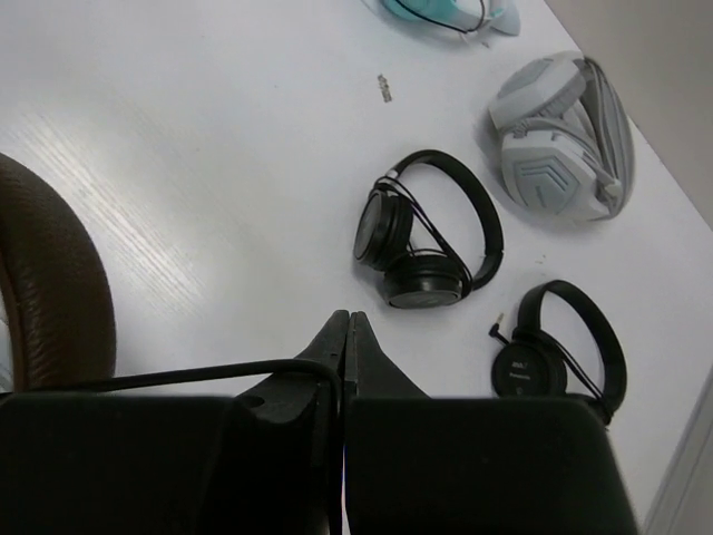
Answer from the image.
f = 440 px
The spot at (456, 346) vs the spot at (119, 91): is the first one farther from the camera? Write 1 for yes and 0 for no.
1

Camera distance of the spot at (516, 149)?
425mm

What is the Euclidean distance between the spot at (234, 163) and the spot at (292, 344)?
165mm

